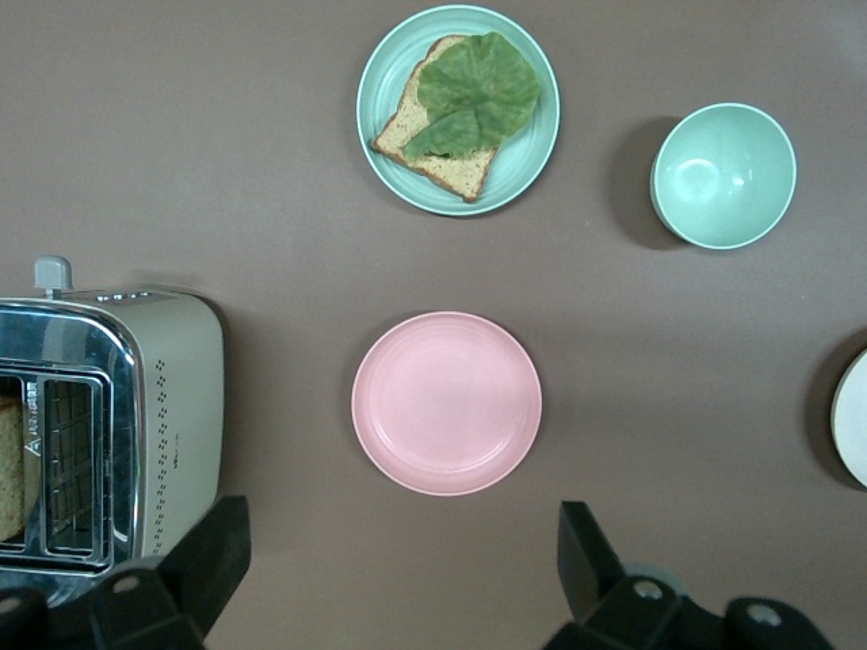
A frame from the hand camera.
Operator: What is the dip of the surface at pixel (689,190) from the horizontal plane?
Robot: about 5 degrees
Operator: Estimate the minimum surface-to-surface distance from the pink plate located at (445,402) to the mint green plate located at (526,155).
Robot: about 3.9 inches
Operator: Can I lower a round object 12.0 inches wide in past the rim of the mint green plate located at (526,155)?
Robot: no
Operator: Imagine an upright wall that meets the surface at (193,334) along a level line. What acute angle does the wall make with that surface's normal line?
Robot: about 89 degrees
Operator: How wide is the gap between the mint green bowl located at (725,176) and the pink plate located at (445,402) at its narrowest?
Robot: about 7.4 inches
